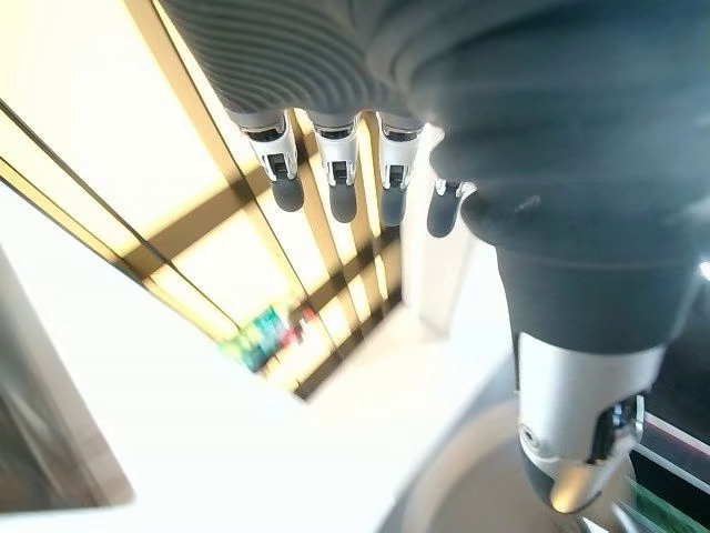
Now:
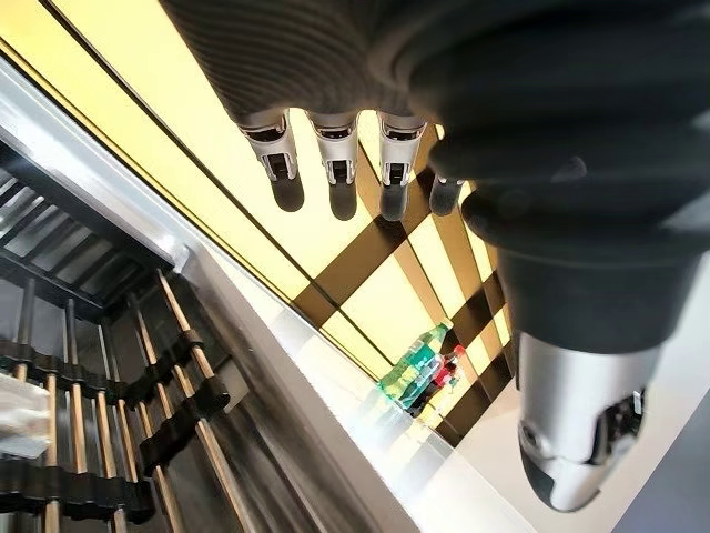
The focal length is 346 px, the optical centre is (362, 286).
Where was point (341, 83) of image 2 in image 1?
on the gripper
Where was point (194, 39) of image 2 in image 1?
on the gripper
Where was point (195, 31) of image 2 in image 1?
on the gripper
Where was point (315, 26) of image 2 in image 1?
on the gripper
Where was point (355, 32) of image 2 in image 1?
on the gripper
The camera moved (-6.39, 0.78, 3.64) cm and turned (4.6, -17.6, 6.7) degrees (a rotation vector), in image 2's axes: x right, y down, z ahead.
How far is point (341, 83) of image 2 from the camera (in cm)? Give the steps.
In image 1: it moves with the camera, so can't triangulate
Depth by eye ≈ 8.0 cm
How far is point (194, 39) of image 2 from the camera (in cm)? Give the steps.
In image 1: it moves with the camera, so can't triangulate
Depth by eye ≈ 7.5 cm
